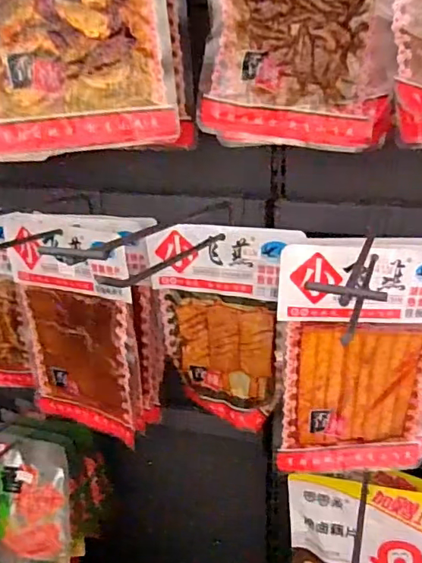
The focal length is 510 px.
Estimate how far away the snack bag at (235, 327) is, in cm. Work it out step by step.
Edges: (238, 226), (238, 429)
Actual size ≈ 22.6 cm
Size in pixels = 429 - 226 = 203 px
Distance = focal length · actual size / size in pixels = 510 · 22.6 / 203 = 56.8 cm
